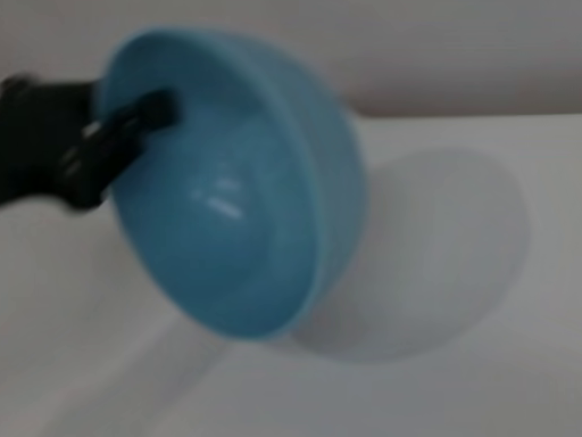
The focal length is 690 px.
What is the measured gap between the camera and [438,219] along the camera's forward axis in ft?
1.359

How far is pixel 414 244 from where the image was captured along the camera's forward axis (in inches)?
16.24

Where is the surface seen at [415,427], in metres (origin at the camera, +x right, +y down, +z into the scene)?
(0.061, 0.102, 0.336)

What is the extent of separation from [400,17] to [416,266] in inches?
6.20

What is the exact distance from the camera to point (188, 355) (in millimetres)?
463

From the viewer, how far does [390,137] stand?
494 millimetres

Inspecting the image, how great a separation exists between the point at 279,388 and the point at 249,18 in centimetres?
25.6

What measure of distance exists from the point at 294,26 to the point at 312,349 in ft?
0.721

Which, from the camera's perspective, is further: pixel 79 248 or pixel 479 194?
pixel 79 248

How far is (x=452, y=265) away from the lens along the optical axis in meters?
0.386

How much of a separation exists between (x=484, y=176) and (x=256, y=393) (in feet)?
0.617

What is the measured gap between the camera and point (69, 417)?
1.617ft

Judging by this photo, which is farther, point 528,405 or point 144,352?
point 144,352

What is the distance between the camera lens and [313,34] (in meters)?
0.471

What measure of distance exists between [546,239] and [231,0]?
267 mm

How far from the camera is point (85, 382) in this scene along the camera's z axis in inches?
19.98

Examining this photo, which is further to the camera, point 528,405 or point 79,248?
point 79,248

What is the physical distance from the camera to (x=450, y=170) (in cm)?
43.5

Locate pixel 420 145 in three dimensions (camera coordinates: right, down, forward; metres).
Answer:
(0.088, -0.050, 0.468)

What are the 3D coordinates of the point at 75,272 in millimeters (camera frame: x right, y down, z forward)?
(-192, 48, 621)

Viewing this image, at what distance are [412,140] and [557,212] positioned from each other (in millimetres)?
132
